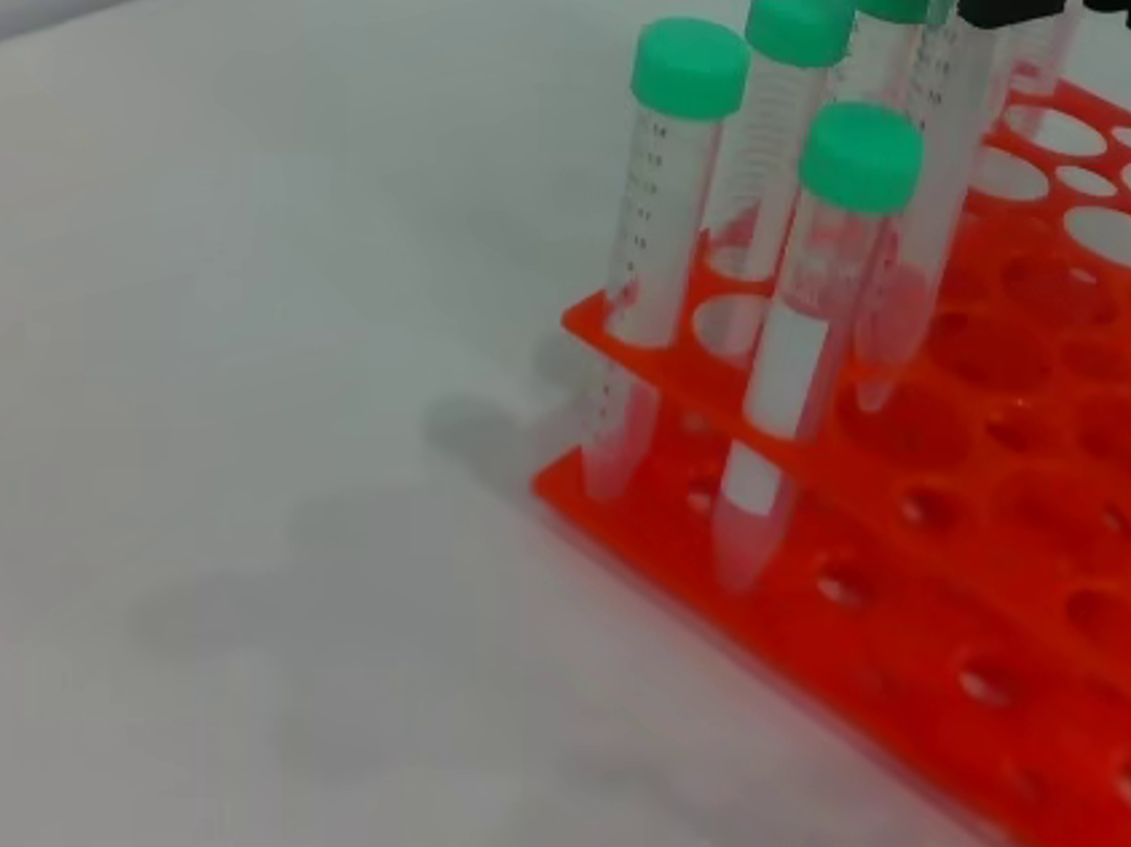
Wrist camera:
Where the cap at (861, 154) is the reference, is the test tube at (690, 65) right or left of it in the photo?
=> Left.
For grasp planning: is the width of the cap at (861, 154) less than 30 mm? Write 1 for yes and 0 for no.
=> 1
